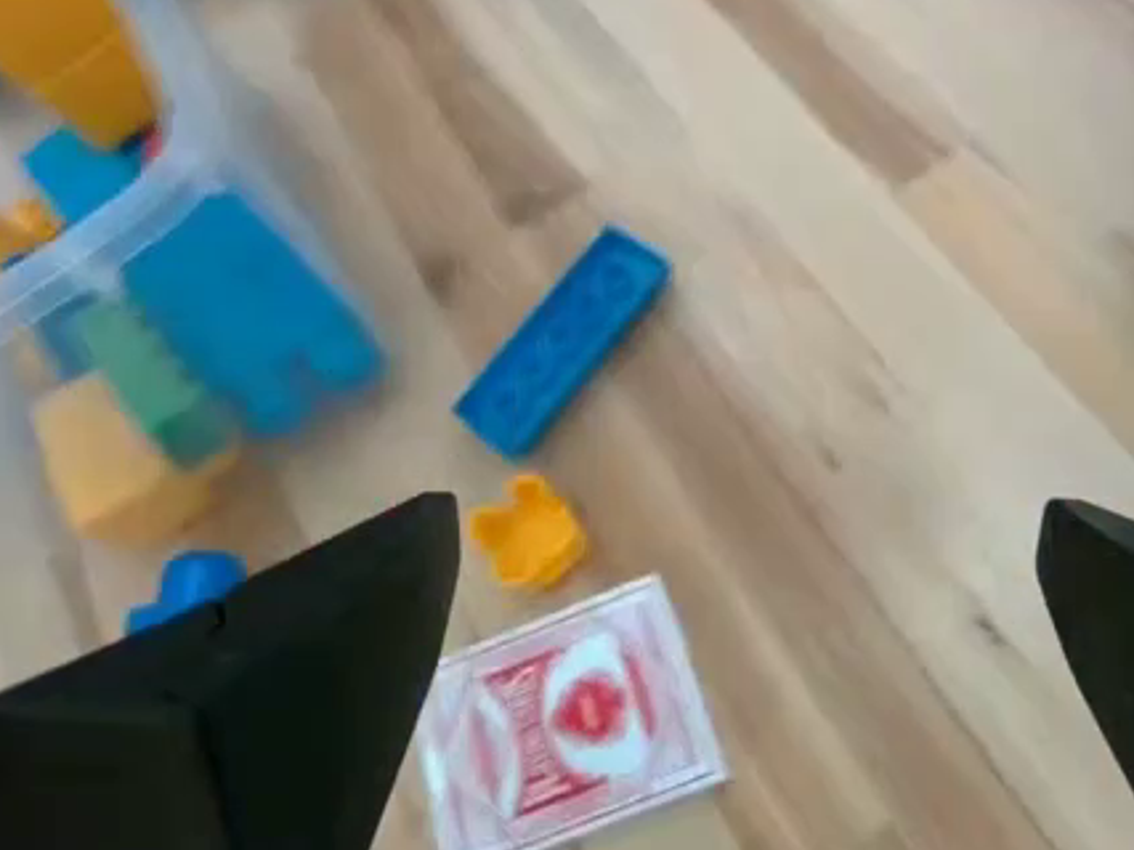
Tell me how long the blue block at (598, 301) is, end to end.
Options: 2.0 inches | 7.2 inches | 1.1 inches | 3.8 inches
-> 3.8 inches
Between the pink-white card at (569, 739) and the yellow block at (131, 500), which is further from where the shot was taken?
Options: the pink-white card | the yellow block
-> the yellow block
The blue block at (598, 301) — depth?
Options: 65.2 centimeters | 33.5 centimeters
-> 33.5 centimeters
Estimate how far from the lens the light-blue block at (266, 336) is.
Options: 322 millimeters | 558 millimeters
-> 322 millimeters
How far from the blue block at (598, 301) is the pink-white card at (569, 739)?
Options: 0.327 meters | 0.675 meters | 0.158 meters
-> 0.158 meters
